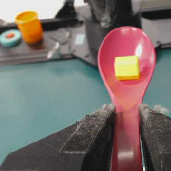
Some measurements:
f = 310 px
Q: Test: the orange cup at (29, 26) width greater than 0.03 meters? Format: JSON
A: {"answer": true}
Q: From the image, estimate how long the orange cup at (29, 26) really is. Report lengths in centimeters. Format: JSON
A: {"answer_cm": 8.4}
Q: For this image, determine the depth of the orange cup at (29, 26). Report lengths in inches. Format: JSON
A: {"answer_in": 29.7}
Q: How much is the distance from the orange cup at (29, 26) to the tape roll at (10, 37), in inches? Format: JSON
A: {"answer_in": 3.0}
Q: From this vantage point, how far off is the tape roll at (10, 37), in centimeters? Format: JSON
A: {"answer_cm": 79.7}
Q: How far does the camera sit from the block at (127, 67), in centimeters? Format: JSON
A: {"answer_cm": 18.5}
